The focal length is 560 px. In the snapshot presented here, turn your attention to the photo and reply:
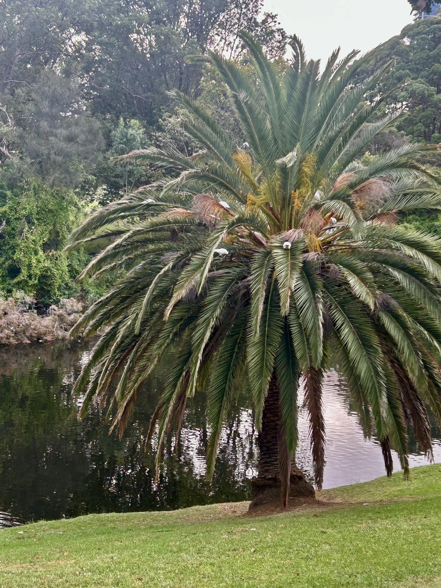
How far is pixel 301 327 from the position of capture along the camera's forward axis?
855 cm

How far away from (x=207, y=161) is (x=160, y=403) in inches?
198

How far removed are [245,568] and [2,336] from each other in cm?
2964

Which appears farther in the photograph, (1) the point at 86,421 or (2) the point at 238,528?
(1) the point at 86,421

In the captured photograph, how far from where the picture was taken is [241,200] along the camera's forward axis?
400 inches

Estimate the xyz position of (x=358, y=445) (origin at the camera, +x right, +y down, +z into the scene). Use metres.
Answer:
(4.32, 4.75, 17.47)

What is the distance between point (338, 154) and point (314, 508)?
6323mm

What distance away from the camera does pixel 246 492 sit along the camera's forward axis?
1395 centimetres

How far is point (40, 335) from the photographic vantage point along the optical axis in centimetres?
3475

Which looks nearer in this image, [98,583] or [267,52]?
[98,583]

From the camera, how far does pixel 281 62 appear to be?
140ft

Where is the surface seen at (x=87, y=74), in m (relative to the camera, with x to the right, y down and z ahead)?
(-12.19, -20.05, 50.81)

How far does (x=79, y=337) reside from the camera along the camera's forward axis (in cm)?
3784

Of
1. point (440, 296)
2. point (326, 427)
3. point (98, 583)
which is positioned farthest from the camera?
point (326, 427)

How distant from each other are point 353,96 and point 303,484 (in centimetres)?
724

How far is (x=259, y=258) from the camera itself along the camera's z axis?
8.80m

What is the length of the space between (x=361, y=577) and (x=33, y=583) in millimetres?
3610

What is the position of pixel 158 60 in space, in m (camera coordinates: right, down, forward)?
(-5.71, -21.62, 51.50)

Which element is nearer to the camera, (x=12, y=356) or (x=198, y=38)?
(x=12, y=356)

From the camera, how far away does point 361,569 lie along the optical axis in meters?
6.01

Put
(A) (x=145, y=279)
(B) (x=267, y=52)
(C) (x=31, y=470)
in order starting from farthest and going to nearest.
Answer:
(B) (x=267, y=52)
(C) (x=31, y=470)
(A) (x=145, y=279)

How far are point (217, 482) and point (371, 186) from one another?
8.92m

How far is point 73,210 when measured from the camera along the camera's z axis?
41.3 meters
